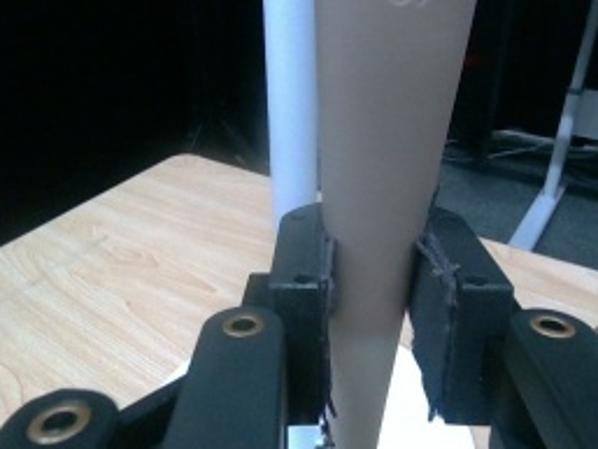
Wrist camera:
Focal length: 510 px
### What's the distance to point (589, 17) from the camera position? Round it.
127 centimetres

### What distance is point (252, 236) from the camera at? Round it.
52 centimetres

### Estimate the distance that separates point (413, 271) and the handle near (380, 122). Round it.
3 centimetres

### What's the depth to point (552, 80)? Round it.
183 centimetres

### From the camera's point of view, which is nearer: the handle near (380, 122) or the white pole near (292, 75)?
the handle

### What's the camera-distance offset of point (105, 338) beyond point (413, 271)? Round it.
31 centimetres

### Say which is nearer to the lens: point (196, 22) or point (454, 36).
point (454, 36)

